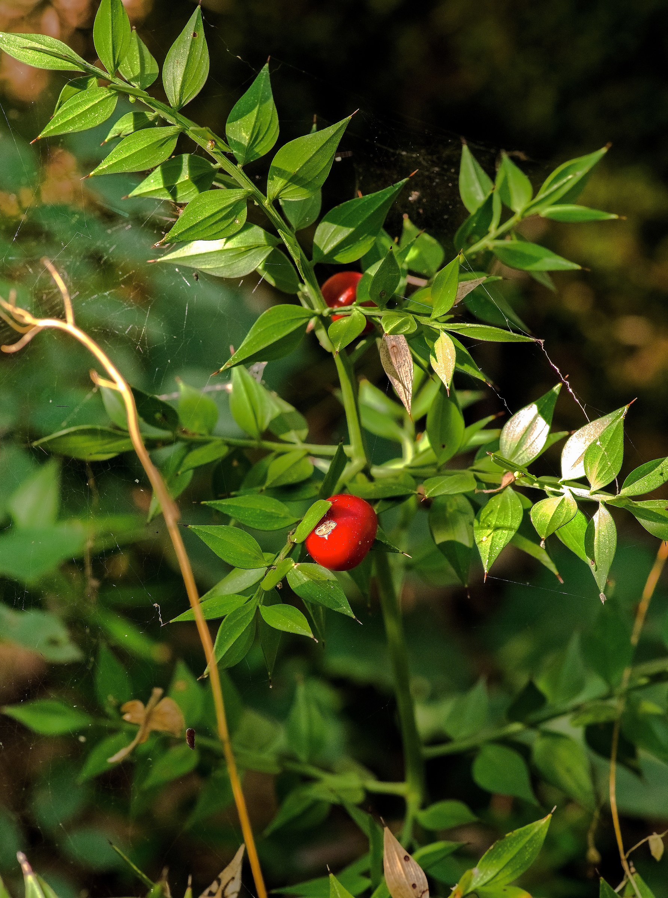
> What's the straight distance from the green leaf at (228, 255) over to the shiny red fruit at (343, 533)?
roughly 5 cm
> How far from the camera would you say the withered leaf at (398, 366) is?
The depth is 13 cm.
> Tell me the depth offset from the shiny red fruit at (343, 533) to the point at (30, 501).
The point at (30, 501) is farther by 6 cm.
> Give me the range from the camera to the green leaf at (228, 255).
About 14 cm from the camera.
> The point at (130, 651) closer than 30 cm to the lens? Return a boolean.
True
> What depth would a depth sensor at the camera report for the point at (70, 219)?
Around 18 cm.
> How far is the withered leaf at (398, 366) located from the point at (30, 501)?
Best guess: 10 cm.
